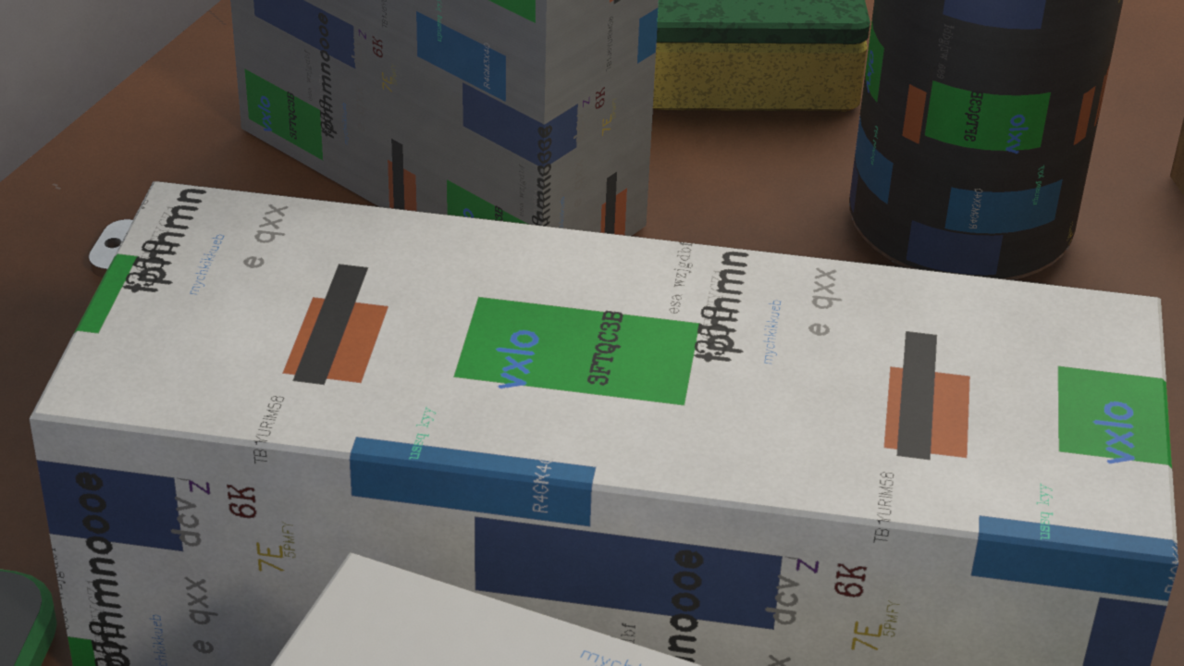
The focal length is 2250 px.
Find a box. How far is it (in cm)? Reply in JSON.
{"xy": [600, 442], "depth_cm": 37.5}
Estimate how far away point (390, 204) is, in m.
0.528
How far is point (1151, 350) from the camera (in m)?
0.398
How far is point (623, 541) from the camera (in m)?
0.374
